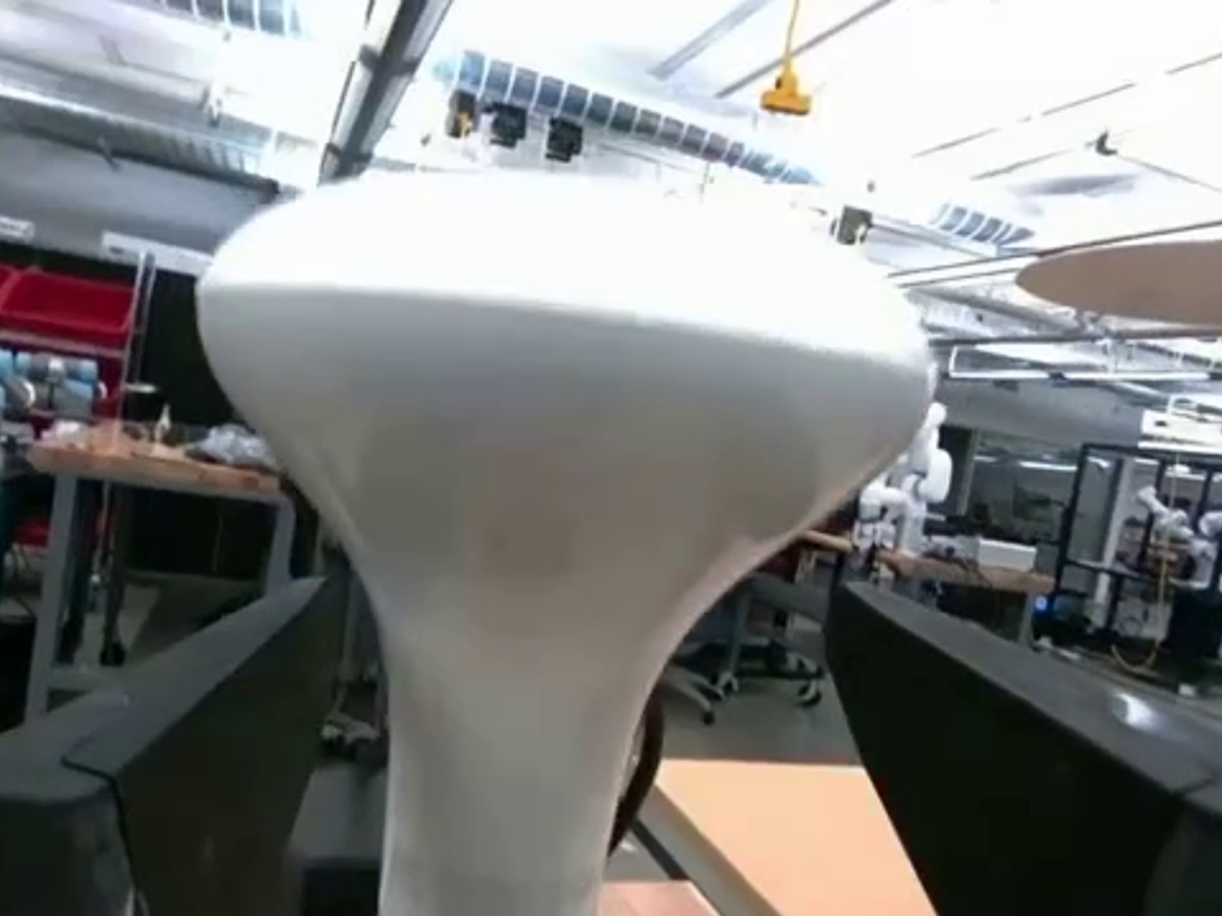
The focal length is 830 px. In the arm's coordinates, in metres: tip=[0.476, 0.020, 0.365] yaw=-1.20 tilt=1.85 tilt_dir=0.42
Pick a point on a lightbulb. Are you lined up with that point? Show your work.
Lightbulb: at (552, 406)
Spot straight below the gripper: (562, 733)
Offset right in the picture ≈ -0.009 m
Offset up in the picture ≈ -0.021 m, after correcting for the viewing angle (in raw pixels, the point is above the landing spot)
Picture right, in the arm's axes = (cos(yaw), sin(yaw)) = (cos(-1.20), sin(-1.20)) = (0.362, -0.932)
Picture up, in the arm's axes = (-sin(yaw), cos(yaw)) = (0.932, 0.362)
Move = offset right × picture right + offset up × picture up = -0.009 × (0.362, -0.932) + (-0.021) × (0.932, 0.362) = (-0.023, 0.001) m
New position = tip + move = (0.476, 0.020) + (-0.023, 0.001) = (0.453, 0.021) m
Length of the move = √((-0.023)² + 0.001²) = 0.023 m
Lined up (within 0.02 m)? 0.023 ≥ 0.02, so no
